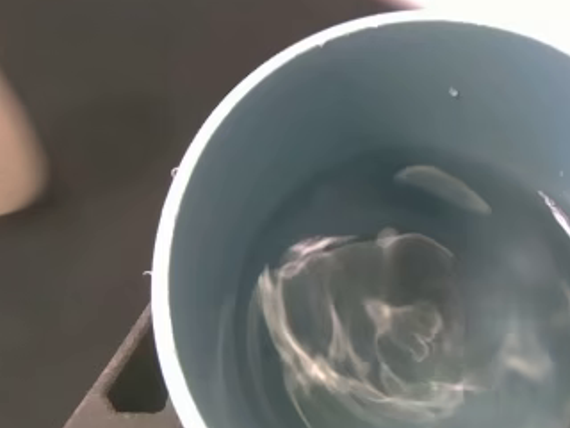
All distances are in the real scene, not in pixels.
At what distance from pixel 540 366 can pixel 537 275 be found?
0.020 m

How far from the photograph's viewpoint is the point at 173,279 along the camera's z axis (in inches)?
3.42

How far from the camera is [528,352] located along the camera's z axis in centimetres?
11.8

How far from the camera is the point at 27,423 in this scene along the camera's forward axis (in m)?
0.341

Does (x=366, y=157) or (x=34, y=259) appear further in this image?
(x=34, y=259)

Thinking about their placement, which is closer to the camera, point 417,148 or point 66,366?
point 417,148

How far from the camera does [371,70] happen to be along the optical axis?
0.102 meters

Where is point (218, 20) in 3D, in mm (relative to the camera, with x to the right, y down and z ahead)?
(-49, -147, 469)

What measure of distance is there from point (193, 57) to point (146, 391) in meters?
0.384

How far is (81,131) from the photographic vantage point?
430 mm

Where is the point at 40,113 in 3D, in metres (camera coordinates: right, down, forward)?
(-0.168, -0.069, 0.440)

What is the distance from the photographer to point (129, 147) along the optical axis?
0.421 m

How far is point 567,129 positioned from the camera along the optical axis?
0.097m

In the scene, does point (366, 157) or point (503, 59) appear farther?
point (366, 157)

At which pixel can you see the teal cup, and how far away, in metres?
(253,166), 0.105 metres

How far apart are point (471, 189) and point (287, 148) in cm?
4.1

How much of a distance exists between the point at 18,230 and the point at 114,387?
1.091 feet

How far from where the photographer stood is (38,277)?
382mm
